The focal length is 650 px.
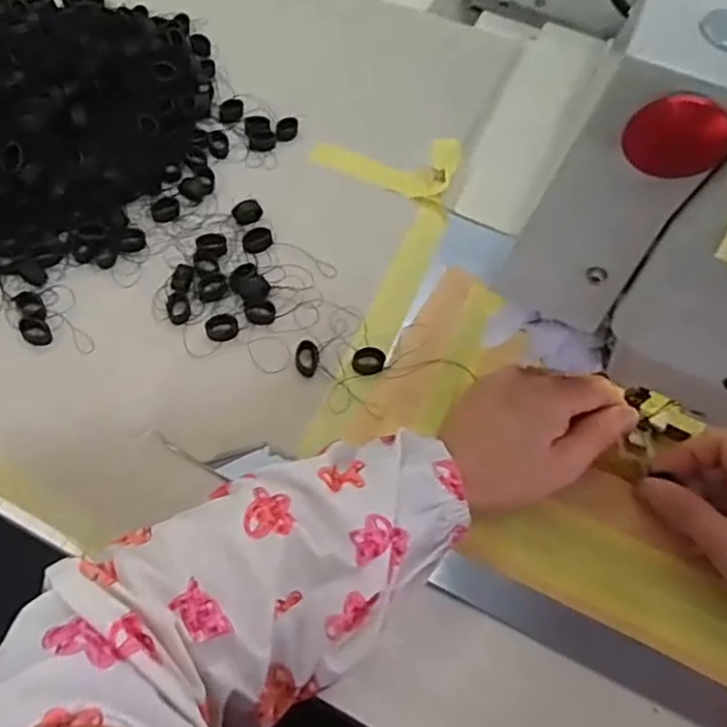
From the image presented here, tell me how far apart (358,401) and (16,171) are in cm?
27.1

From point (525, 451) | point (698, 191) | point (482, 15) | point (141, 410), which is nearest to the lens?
point (698, 191)

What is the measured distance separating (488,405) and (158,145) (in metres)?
0.311

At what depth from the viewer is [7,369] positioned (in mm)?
376

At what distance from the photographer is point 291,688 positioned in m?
0.307

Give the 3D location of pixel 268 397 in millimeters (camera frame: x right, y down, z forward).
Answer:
(-60, 21, 394)

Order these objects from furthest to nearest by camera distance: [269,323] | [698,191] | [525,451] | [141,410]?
[269,323], [141,410], [525,451], [698,191]

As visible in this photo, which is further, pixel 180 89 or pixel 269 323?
pixel 180 89

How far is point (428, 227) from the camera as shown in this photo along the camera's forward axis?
477mm

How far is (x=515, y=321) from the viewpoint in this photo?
32.1 centimetres

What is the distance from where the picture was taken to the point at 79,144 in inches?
17.16

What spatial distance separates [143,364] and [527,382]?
0.745 ft

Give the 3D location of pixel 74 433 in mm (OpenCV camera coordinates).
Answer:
(-173, 42, 366)

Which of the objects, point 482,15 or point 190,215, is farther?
point 482,15

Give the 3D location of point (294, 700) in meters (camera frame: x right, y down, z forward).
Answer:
(-0.034, 0.160, 0.308)

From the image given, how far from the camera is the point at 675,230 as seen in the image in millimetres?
241

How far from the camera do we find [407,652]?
1.125 ft

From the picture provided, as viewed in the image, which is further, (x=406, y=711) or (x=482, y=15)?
(x=482, y=15)

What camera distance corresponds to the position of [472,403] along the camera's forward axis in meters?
0.349

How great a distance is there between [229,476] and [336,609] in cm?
10.8

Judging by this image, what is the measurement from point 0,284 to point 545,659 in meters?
0.394

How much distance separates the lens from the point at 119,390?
0.384 m

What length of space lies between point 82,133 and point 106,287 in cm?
12.2
